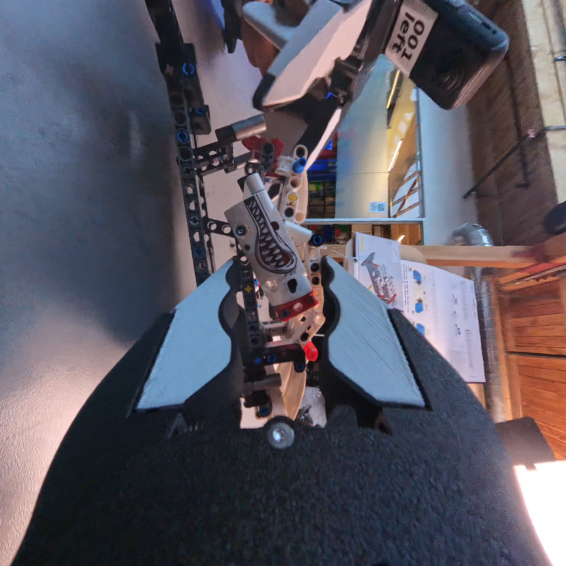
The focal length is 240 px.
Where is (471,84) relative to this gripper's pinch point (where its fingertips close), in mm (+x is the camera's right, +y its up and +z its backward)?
(132, 125, -14)

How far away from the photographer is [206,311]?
0.092 metres

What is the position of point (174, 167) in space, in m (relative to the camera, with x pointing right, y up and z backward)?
(-0.070, 0.075, -0.154)

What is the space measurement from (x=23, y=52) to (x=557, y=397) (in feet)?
14.336

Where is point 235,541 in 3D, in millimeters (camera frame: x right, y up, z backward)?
(-8, -42, -38)

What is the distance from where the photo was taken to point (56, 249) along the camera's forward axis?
8.8cm

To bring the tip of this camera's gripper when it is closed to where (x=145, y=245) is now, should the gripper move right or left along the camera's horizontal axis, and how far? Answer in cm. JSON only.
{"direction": "left", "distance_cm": 7.6}

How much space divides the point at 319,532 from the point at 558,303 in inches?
165.74

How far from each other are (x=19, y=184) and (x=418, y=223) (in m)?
4.815

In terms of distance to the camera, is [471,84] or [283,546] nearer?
[283,546]

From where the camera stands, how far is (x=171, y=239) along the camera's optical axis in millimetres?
153

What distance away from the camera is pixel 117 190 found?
11.3 cm

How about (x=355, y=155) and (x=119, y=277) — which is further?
(x=355, y=155)

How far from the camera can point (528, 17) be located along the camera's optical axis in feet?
10.028

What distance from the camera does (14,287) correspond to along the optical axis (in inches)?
3.01

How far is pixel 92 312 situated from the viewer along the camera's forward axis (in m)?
0.102

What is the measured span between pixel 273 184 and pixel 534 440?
64.1 cm

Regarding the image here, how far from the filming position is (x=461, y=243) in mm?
3279

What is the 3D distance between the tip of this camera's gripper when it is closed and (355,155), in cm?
530.0

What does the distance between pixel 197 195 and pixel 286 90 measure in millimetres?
68

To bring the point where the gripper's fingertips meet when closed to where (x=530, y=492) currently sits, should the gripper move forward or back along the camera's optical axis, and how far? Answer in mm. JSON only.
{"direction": "forward", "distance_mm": 275}

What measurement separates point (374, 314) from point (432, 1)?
0.221 m

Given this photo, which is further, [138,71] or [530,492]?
[530,492]

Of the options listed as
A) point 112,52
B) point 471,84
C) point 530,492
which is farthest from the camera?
point 530,492

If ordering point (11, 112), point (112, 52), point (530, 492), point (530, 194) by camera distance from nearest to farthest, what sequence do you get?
point (11, 112)
point (112, 52)
point (530, 492)
point (530, 194)

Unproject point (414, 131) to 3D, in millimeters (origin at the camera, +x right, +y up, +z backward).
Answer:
(2518, 2903, -4562)

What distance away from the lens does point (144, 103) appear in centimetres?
12.7
